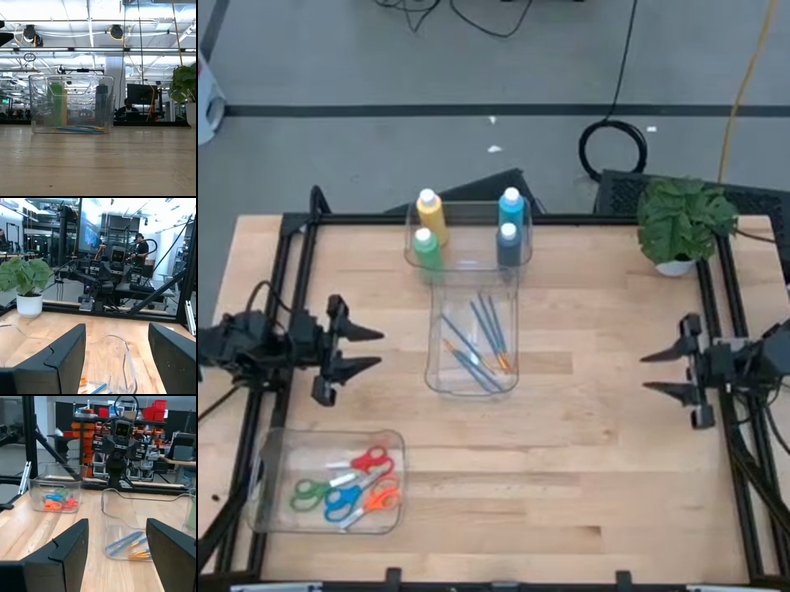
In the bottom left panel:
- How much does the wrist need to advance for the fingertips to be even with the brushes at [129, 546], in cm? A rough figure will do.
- Approximately 26 centimeters
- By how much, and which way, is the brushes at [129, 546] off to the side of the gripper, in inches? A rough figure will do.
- 2 inches to the right
